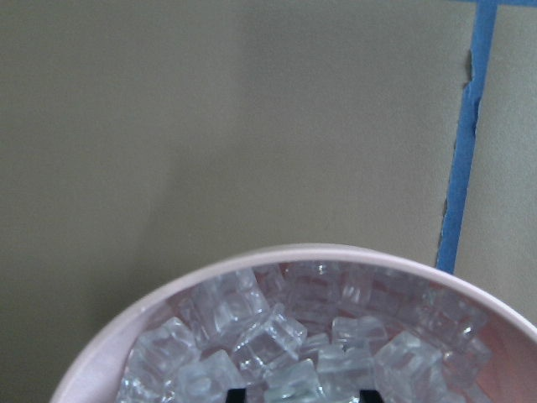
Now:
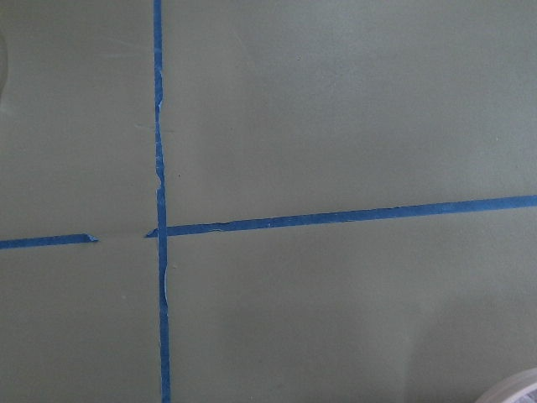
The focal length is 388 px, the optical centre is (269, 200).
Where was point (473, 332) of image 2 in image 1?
[248, 189]
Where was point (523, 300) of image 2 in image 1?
[333, 151]
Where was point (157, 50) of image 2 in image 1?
out of view
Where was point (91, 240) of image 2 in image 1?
out of view
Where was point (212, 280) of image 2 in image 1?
out of view
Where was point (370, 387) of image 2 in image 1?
[83, 251]
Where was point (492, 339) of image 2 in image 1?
[272, 204]
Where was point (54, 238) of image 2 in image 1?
out of view
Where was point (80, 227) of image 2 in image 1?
out of view
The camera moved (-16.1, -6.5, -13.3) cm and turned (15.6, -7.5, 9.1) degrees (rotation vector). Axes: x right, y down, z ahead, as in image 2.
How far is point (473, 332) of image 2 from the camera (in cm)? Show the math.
Match in image 1: (248, 189)
Lens distortion: small
Corrected for the turn = (248, 189) rotated by (-15.6, 7.5, -9.1) degrees = (306, 296)
Disparity in x = 306 - 473 = -167 px
Pixels from centre = 306 - 269 = 37 px
Depth = (focal length * move right - pixels from centre * move ahead) / disparity = (388 * (-16.1) - 37 * (-13.3)) / (-167) = (-6246.8 - (-492.1)) / (-167) = -5754.7 / (-167) = 34.5 cm
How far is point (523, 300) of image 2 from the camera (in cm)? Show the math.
Match in image 1: (333, 151)
Lens distortion: small
Corrected for the turn = (333, 151) rotated by (-15.6, 7.5, -9.1) degrees = (386, 243)
Disparity in x = 386 - 523 = -137 px
Pixels from centre = 386 - 269 = 117 px
Depth = (focal length * move right - pixels from centre * move ahead) / disparity = (388 * (-16.1) - 117 * (-13.3)) / (-137) = (-6246.8 - (-1556.1)) / (-137) = -4690.7 / (-137) = 34.2 cm
